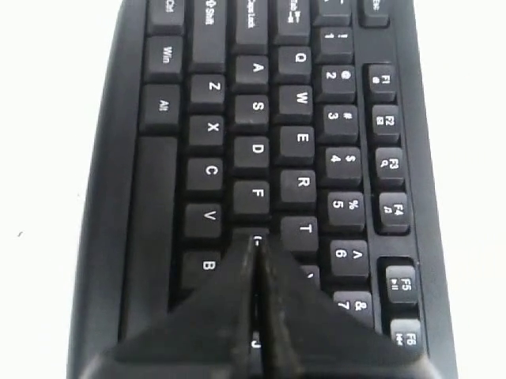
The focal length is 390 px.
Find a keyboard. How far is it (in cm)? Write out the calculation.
Location: (258, 118)
Endpoints: (88, 189), (433, 189)
Span in pixels = 433 - 88 = 345 px
True span ≈ 14.2 cm
Distance from the camera = focal length × true span / span in pixels = 390 × 14.2 / 345 = 16.1 cm
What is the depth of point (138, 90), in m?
0.171
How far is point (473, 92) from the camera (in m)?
0.194
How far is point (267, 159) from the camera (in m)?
0.160
